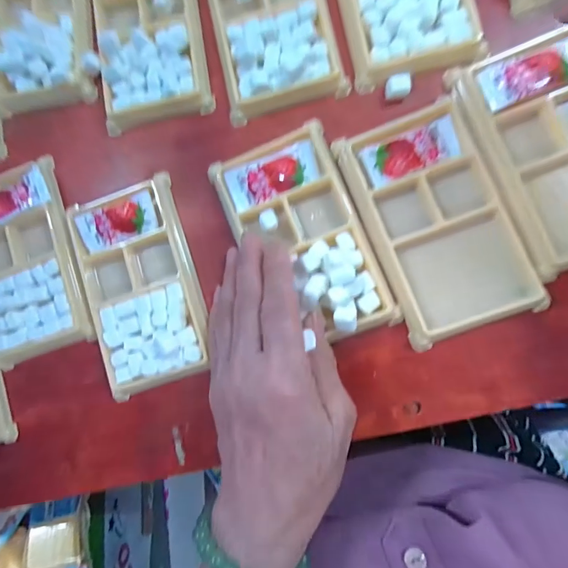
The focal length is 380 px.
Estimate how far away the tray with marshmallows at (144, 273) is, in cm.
25.3
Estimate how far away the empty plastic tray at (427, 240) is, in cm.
22.8
